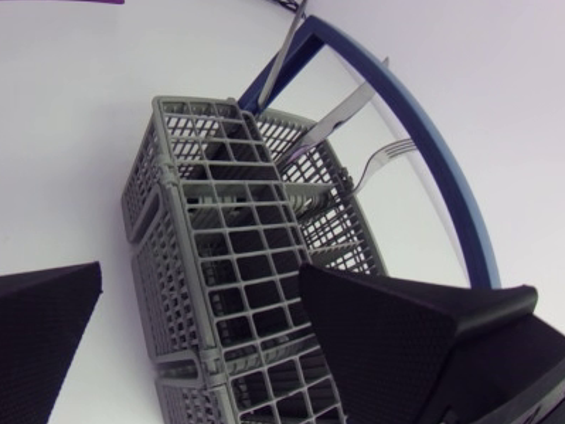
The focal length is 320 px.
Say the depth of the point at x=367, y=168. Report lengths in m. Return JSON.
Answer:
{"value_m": 0.237}
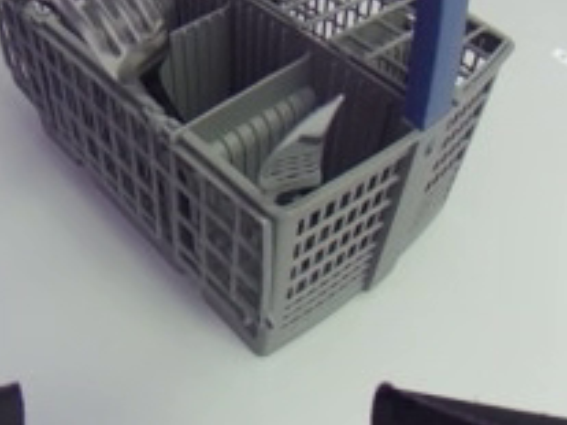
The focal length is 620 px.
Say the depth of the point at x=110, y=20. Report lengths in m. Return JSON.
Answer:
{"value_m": 0.250}
